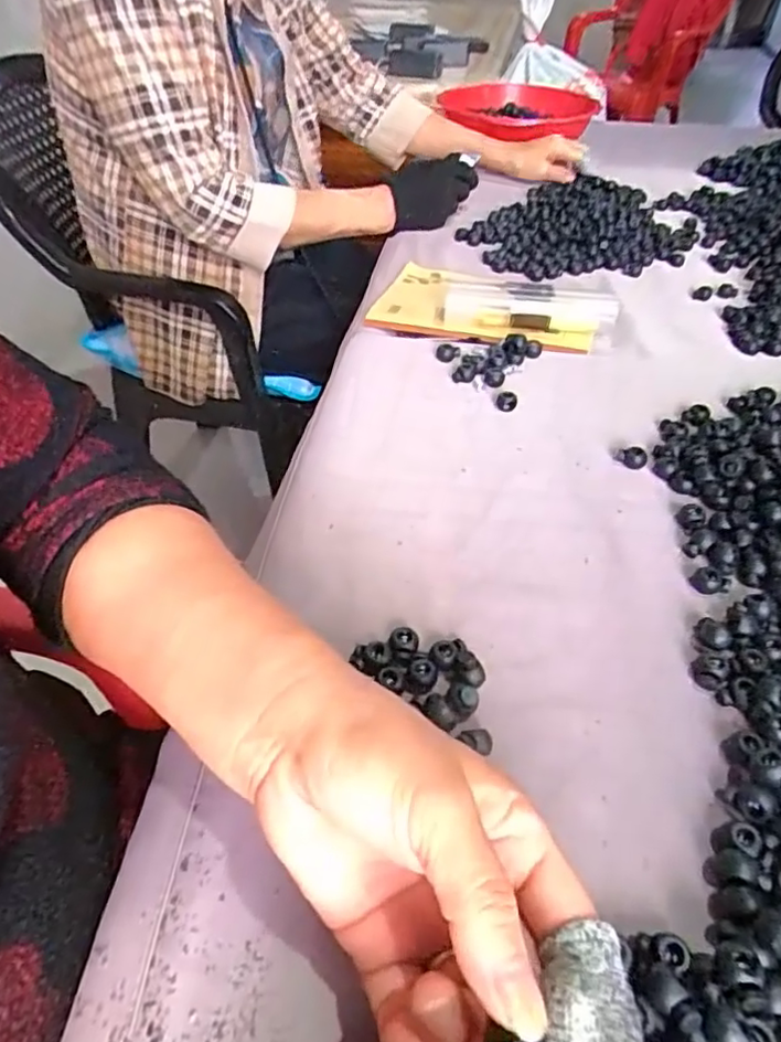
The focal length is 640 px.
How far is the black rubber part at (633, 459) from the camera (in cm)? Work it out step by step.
Edges: (613, 458), (648, 458)
Actual span ≈ 2.4 cm
Span in the image = 648 - 613 = 35 px
Depth = focal length × actual span / span in the image = 640 × 2.4 / 35 = 43.9 cm
